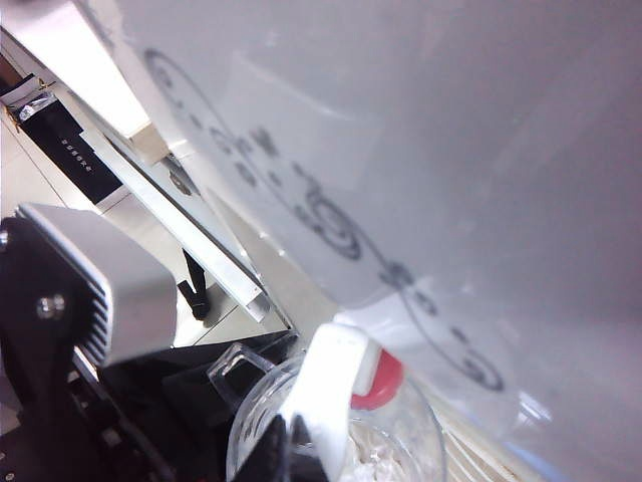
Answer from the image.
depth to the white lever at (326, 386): 4.0 inches
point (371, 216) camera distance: 2.5 inches
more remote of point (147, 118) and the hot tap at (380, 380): point (147, 118)
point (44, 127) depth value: 49.6 inches
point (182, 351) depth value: 8.1 inches
